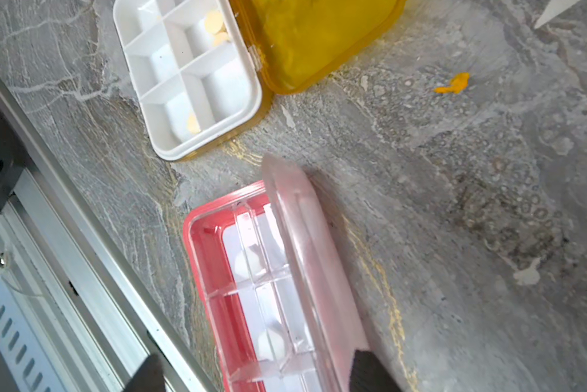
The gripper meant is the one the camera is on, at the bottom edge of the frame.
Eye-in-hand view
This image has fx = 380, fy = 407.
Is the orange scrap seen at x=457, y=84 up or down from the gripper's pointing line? up
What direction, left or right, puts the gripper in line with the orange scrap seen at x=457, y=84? right
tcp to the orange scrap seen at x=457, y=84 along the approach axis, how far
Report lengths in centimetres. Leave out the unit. 8.6
